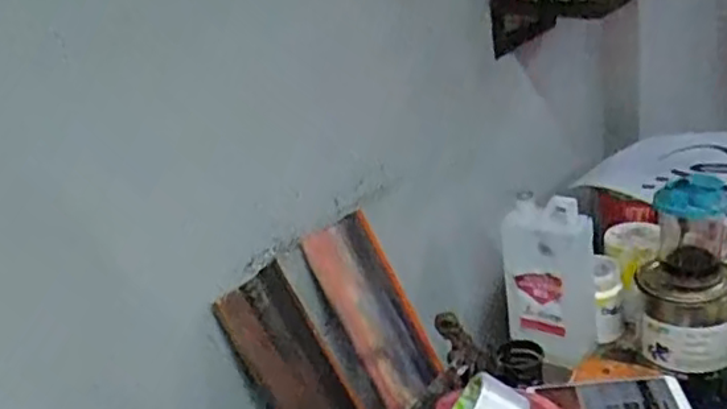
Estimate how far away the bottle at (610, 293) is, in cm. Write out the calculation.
Endpoints: (606, 255), (610, 343)
Physical span: about 11.2 cm
Span in the image = sqrt((610 - 606)^2 + (343 - 255)^2) = 88 px
Focal length: about 770 px
Depth = focal length * physical span / span in the image = 770 * 11.2 / 88 = 98.0 cm
